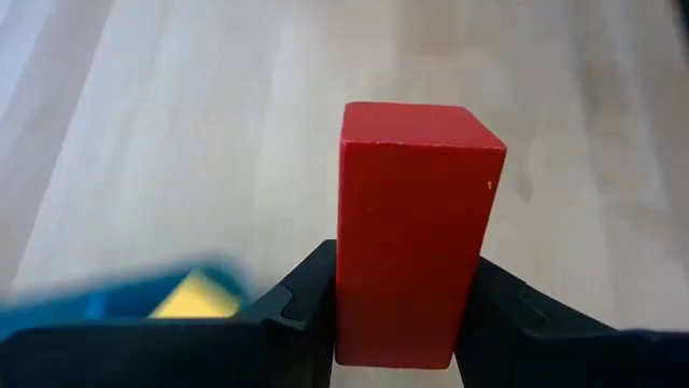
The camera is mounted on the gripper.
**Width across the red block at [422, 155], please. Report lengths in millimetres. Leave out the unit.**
29

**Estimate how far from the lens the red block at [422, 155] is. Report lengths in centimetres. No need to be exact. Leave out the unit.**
6

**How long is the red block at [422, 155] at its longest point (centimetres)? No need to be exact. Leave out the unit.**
6

